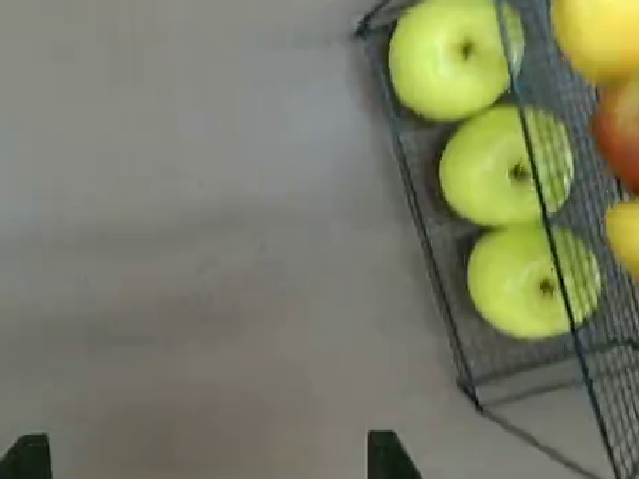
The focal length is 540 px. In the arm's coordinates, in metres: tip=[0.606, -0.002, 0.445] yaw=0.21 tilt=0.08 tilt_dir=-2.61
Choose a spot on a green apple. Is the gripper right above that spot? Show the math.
Green apple: pixel (450, 72)
Where the gripper would land: (267, 242)
Gap right in the image ≈ 0.157 m
Gap up in the image ≈ 0.158 m
Image right, in the arm's axes = (cos(yaw), sin(yaw)) = (cos(0.21), sin(0.21)) = (0.978, 0.208)
Image up, in the arm's axes = (-sin(yaw), cos(yaw)) = (-0.208, 0.978)
Move = gap right * image right + gap up * image up = 0.157 * (0.978, 0.208) + 0.158 * (-0.208, 0.978) = (0.121, 0.187) m
New position = tip + move = (0.606, -0.002) + (0.121, 0.187) = (0.727, 0.185) m
Distance to move = sqrt(0.121^2 + 0.187^2) = 0.223 m
Lined up (within 0.02 m)? 0.223 >= 0.02, so no
